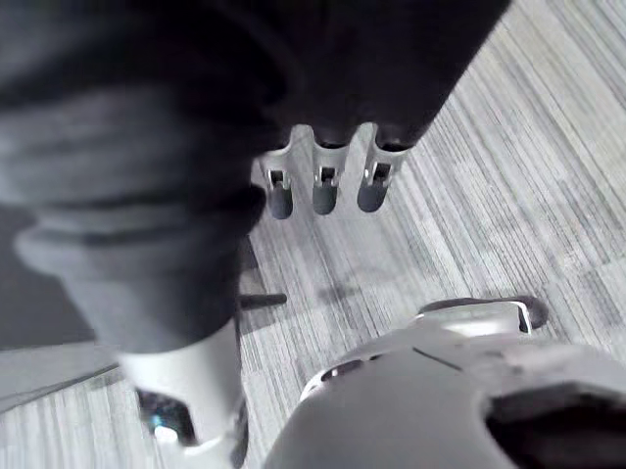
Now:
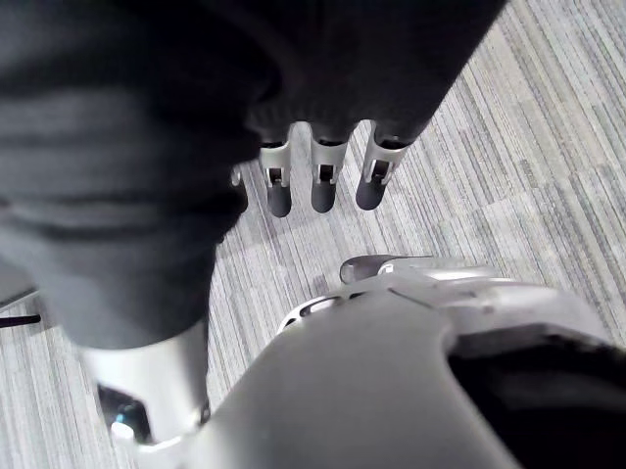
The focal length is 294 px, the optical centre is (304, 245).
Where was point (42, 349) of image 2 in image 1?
[103, 404]
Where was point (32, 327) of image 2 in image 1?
[94, 381]
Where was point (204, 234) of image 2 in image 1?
on the gripper
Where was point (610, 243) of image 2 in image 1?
out of view
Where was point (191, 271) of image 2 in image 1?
on the gripper
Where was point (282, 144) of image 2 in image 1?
on the gripper
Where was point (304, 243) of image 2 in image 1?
[376, 296]
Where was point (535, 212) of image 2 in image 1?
out of view
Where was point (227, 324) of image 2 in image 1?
[295, 386]
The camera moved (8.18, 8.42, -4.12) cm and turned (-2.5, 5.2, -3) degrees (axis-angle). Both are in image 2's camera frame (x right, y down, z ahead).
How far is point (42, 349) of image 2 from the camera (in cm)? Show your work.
In image 1: (103, 404)
Lens distortion: small
Without the rotation = (103, 404) rotated by (2.5, -5.2, 3) degrees = (58, 386)
Shift in y = 386 − 349 = 37 px
Pixels from centre = 386 − 245 = 141 px
Depth = (focal length × move down − pixels from centre × move ahead) / shift = (294 × 8.42 − 141 × (-4.12)) / 37 = (2475.48 − (-580.92)) / 37 = 3056.4 / 37 = 82.6 cm
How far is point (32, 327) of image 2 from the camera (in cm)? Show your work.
In image 1: (94, 381)
Lens distortion: small
Without the rotation = (94, 381) rotated by (2.5, -5.2, 3) degrees = (48, 363)
Shift in y = 363 − 327 = 36 px
Pixels from centre = 363 − 245 = 118 px
Depth = (focal length × move down − pixels from centre × move ahead) / shift = (294 × 8.42 − 118 × (-4.12)) / 36 = (2475.48 − (-486.16)) / 36 = 2961.64 / 36 = 82.3 cm
